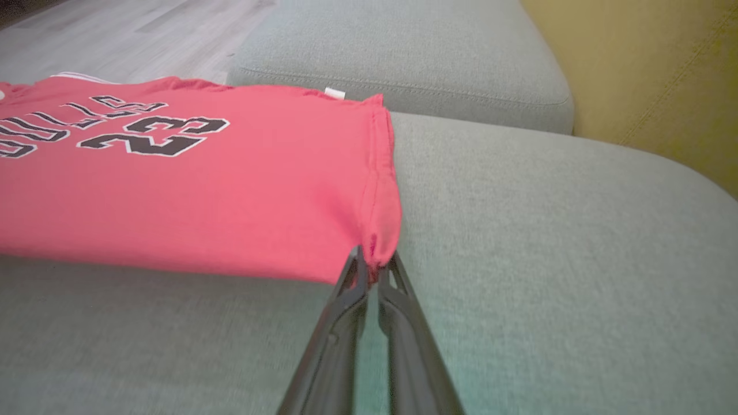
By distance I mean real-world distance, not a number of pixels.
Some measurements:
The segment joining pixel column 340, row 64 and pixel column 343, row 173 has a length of 31 centimetres.
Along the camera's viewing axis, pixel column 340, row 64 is 41 centimetres out.
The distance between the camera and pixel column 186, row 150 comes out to 20 centimetres.
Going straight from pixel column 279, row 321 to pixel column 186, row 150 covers 14 centimetres.
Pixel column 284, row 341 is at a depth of 14 centimetres.
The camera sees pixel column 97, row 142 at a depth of 20 centimetres.
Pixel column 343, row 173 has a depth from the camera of 19 centimetres.
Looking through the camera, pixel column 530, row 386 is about 14 centimetres away.
